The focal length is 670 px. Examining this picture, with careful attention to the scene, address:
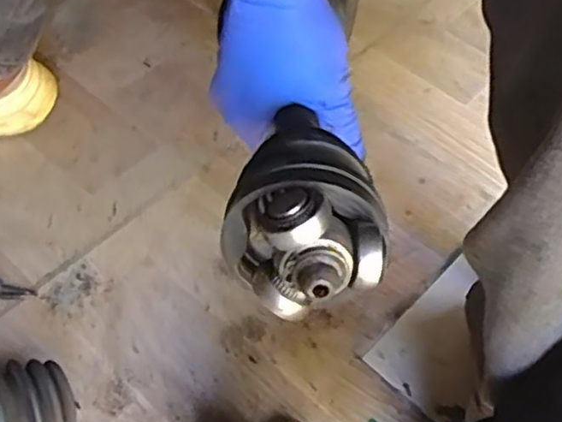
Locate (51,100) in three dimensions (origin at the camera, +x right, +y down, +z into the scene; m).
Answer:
(-0.247, -0.118, 0.706)

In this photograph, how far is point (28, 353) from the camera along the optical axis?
1.834 feet

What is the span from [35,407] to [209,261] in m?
0.226

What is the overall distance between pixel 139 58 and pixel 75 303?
1.118 feet

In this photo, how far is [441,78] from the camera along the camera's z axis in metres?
0.925

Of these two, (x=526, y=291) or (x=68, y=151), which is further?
(x=68, y=151)

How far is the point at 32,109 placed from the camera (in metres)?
0.689

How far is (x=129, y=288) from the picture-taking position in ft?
1.994

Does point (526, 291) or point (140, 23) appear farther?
point (140, 23)

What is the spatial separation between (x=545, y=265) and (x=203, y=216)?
0.448m

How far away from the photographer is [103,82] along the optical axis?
0.769 m

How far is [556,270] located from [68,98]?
0.610 metres

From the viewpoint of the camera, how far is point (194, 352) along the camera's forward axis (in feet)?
1.922

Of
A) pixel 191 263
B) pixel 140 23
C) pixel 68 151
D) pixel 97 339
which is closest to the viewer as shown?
pixel 97 339

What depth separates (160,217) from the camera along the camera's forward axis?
0.657 m

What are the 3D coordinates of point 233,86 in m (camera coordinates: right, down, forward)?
(-0.031, -0.078, 0.425)

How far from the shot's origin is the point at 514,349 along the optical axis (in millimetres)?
311

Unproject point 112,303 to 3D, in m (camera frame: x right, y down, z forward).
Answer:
(-0.155, 0.085, 0.596)

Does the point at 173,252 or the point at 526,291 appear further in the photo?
the point at 173,252

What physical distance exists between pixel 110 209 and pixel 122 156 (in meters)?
0.070

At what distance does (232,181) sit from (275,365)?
0.709ft

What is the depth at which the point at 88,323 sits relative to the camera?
22.76 inches

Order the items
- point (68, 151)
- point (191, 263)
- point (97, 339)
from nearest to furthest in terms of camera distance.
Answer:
point (97, 339) → point (191, 263) → point (68, 151)
